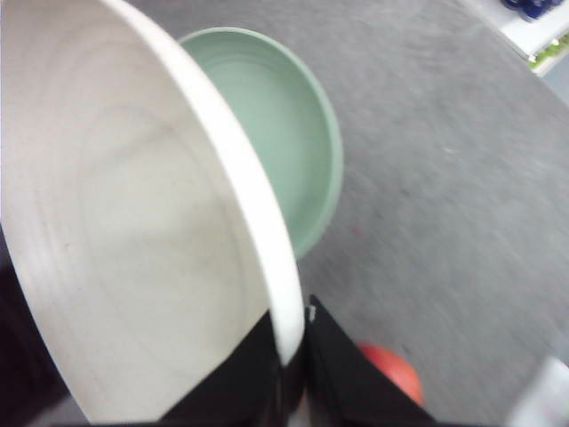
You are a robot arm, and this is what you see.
Q1. Tell me the distance between the surface at [193, 120] and the surface at [130, 105].
A1. 31 mm

Q2. How far is the surface at [525, 326] to the surface at [307, 381]?
A2. 454 mm

Q3. How far apart, point to point, are the surface at [554, 133] and the surface at [140, 214]?
A3. 662 mm

Q4. What depth would a depth sensor at the camera report for the surface at [383, 359]?
A4. 340 mm

